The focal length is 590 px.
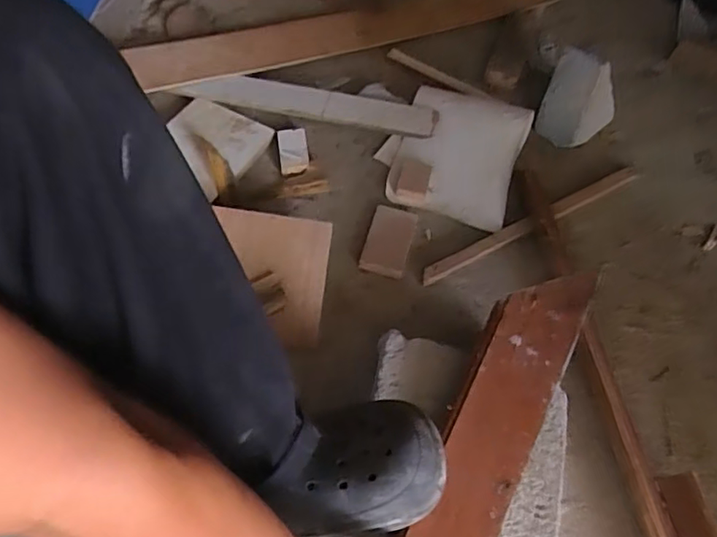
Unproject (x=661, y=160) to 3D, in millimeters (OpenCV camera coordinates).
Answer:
(464, -166, 896)

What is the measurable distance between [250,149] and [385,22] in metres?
0.35

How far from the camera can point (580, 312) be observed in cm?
60.3

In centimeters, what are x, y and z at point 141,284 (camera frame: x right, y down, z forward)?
(-11.2, 0.8, 30.2)

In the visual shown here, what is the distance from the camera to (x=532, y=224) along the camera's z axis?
31.21 inches

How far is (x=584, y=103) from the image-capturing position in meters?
0.84

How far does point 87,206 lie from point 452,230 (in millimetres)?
598

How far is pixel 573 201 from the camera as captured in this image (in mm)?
829

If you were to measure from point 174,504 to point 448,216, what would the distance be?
0.63m

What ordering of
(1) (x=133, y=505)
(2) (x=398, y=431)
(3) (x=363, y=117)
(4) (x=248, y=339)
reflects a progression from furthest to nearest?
(3) (x=363, y=117), (2) (x=398, y=431), (4) (x=248, y=339), (1) (x=133, y=505)

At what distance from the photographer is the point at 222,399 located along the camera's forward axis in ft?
1.40

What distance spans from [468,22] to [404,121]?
287mm

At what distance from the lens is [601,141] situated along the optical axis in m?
0.92

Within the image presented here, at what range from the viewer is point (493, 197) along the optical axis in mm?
806

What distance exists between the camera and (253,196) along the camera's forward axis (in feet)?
2.64

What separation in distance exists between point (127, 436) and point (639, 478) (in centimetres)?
55.3

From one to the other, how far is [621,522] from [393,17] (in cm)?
82.1

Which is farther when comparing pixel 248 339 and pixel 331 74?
pixel 331 74

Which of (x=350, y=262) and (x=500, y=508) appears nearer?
(x=500, y=508)

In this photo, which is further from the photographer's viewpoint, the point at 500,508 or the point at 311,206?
the point at 311,206

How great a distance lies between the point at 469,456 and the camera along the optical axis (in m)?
0.55

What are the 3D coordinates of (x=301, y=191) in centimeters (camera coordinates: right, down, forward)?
(-8.0, -10.7, 81.5)

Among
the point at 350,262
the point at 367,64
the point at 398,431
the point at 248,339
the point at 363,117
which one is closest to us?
the point at 248,339
